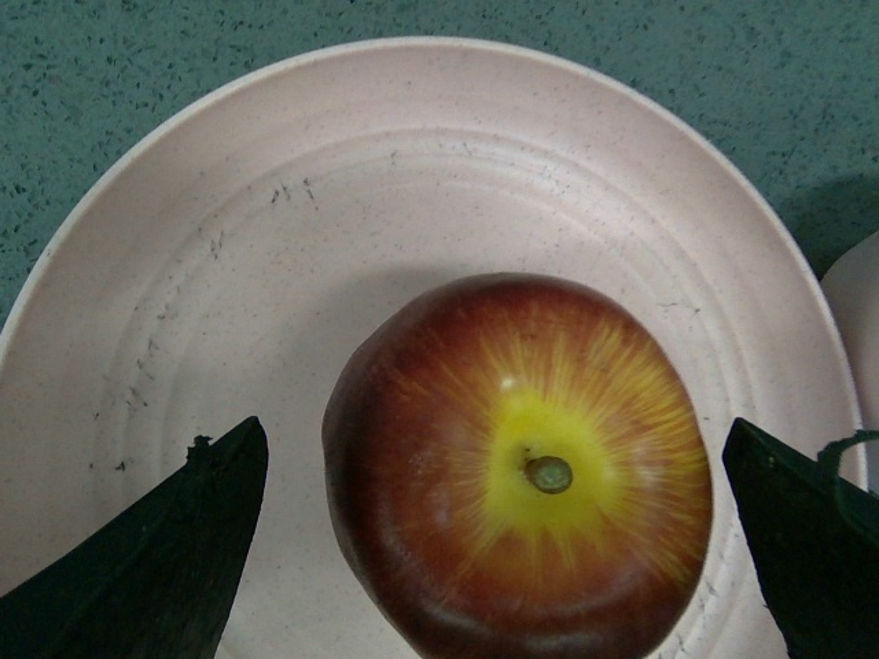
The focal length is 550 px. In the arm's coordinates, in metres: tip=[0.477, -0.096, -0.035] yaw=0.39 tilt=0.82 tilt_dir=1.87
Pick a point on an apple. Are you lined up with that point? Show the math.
Apple: pixel (519, 479)
Going straight down, the gripper lands at: (494, 436)
Error right in the picture ≈ 0.002 m
Error up in the picture ≈ -0.007 m
Picture right, in the arm's axes = (cos(yaw), sin(yaw)) = (cos(0.39), sin(0.39)) = (0.925, 0.380)
Picture up, in the arm's axes = (-sin(yaw), cos(yaw)) = (-0.380, 0.925)
Move = error right × picture right + error up × picture up = 0.002 × (0.925, 0.380) + (-0.007) × (-0.380, 0.925) = (0.005, -0.006) m
New position = tip + move = (0.477, -0.096) + (0.005, -0.006) = (0.482, -0.102) m
Length of the move = √(0.005² + (-0.006)²) = 0.008 m
Lined up (within 0.02 m)? 0.008 < 0.02, so yes
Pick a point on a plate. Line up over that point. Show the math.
Plate: pixel (202, 295)
Going straight down, the gripper lands at: (494, 436)
Error right in the picture ≈ -0.070 m
Error up in the picture ≈ 0.041 m
Picture right, in the arm's axes = (cos(yaw), sin(yaw)) = (cos(0.39), sin(0.39)) = (0.925, 0.380)
Picture up, in the arm's axes = (-sin(yaw), cos(yaw)) = (-0.380, 0.925)
Move = error right × picture right + error up × picture up = -0.070 × (0.925, 0.380) + 0.041 × (-0.380, 0.925) = (-0.080, 0.011) m
New position = tip + move = (0.477, -0.096) + (-0.080, 0.011) = (0.397, -0.085) m
Length of the move = √((-0.080)² + 0.011²) = 0.081 m
Lined up before the move (within 0.02 m)? 0.081 ≥ 0.02, so no
